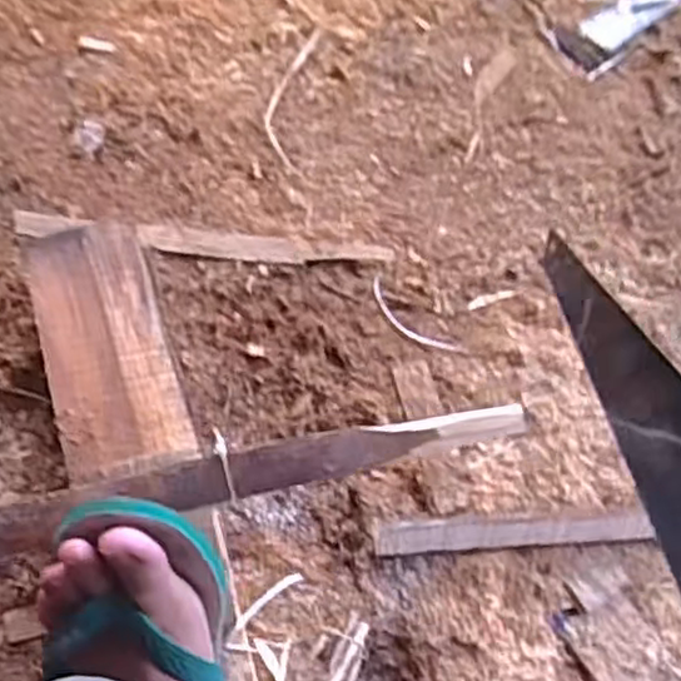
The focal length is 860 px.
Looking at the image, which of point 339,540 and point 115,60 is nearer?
point 339,540

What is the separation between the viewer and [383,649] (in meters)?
0.618

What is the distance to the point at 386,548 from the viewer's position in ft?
2.026

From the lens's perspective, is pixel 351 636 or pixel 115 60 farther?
pixel 115 60

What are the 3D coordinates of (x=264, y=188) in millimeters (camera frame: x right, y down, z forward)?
(-66, -127, 773)

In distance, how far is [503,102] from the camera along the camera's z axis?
82.9cm

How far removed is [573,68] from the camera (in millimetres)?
851

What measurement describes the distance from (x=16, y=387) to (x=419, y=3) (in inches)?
20.25

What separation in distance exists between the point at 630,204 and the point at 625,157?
50 mm

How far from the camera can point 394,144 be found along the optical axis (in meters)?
0.811

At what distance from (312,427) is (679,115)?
0.449 m

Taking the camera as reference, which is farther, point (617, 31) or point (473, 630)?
point (617, 31)

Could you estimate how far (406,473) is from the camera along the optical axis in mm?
662

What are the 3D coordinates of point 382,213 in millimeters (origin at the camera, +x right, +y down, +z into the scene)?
(36, -107, 778)

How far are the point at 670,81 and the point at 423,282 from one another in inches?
12.46

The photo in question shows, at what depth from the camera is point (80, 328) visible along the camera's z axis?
2.120 ft

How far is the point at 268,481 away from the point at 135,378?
0.180 meters

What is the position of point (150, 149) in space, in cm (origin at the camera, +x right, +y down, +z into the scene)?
(-16.6, -16.1, 78.0)

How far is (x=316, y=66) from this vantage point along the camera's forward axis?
82.4cm

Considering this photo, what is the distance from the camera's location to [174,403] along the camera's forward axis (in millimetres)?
633

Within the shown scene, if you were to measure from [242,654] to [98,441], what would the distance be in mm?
186
